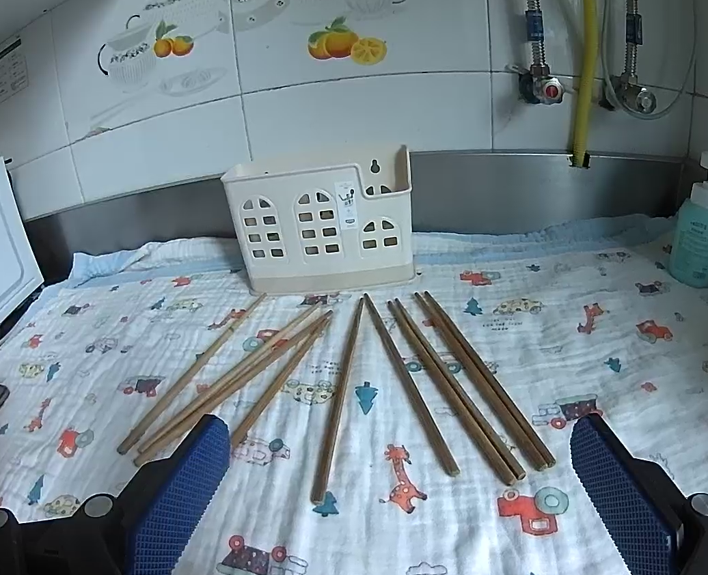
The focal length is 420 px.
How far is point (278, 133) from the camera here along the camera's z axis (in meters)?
0.542

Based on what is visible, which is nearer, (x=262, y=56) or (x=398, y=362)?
(x=398, y=362)

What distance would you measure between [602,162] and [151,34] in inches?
26.02

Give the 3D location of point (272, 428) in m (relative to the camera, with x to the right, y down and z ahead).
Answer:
(-0.064, 0.107, 0.305)

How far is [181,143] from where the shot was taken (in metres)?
0.556

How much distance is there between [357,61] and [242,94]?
6.31 inches

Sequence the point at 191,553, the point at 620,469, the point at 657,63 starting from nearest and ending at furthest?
the point at 620,469
the point at 191,553
the point at 657,63

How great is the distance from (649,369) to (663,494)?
11.71 inches

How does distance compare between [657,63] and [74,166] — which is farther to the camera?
[74,166]

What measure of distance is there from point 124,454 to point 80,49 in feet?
1.947

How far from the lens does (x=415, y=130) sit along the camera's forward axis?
20.64 inches

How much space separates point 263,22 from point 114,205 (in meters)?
0.361

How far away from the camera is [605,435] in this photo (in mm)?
83

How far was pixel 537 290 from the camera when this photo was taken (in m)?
0.413

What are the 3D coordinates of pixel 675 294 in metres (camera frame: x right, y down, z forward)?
(0.357, 0.005, 0.370)

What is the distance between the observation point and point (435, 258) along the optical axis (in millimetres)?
507

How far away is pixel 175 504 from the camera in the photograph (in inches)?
3.05

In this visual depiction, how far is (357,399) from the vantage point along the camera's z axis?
1.046 feet

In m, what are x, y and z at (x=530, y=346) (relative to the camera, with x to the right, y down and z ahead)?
(0.155, 0.052, 0.345)

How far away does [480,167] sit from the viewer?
51.5cm

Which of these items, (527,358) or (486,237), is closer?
(527,358)

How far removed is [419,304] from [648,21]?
515 mm

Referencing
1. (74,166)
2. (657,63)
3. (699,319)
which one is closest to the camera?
(699,319)
